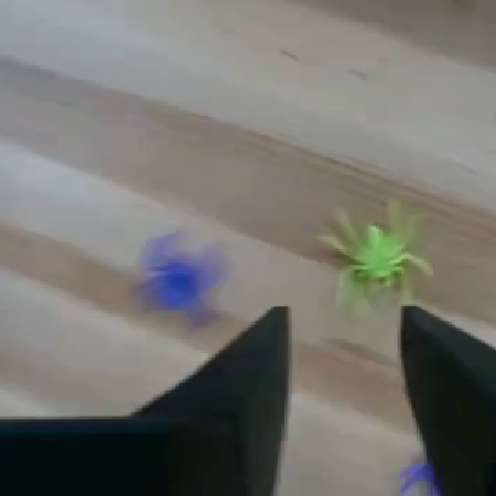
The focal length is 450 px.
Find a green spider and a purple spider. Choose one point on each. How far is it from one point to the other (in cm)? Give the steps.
Green spider: pixel (375, 250), depth ≈ 14.2 cm
Purple spider: pixel (185, 274), depth ≈ 15.0 cm
Gap across the image ≈ 6.3 cm
Depth gap = 15.0 − 14.2 = 0.8 cm
Straight-line distance = √(gap across the image² + depth gap²) = √(6.3² + 0.8²) = 6.4 cm
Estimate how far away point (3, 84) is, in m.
0.148
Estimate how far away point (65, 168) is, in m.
0.150
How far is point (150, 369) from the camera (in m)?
0.157
